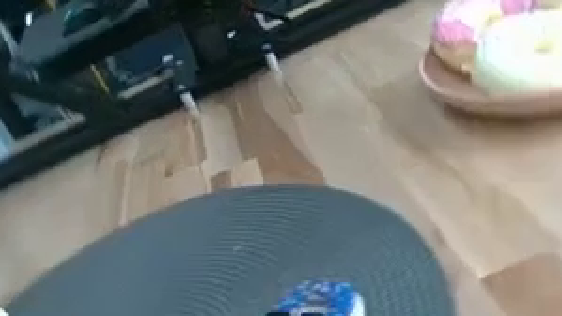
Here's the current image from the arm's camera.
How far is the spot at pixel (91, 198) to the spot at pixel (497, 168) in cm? 39.9
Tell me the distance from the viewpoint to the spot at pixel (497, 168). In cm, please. 38.3
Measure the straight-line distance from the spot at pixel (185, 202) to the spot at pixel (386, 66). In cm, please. 23.1
